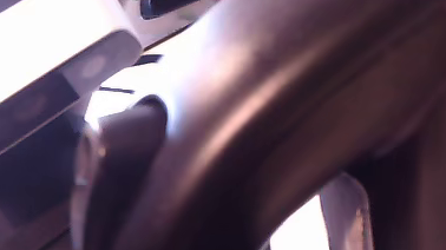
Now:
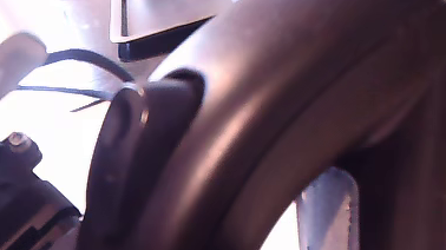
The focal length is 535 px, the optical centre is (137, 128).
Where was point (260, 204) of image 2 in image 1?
moved
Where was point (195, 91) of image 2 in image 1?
moved
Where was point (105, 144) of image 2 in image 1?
moved
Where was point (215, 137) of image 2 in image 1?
moved
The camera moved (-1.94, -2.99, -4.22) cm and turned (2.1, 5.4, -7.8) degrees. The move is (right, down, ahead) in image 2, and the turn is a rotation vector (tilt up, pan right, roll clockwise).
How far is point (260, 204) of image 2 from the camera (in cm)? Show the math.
Same point in image 1: it moved, so can't triangulate
Depth by eye ~ 8.1 cm
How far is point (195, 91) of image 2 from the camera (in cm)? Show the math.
Same point in image 1: it moved, so can't triangulate
Depth by eye ~ 8.3 cm
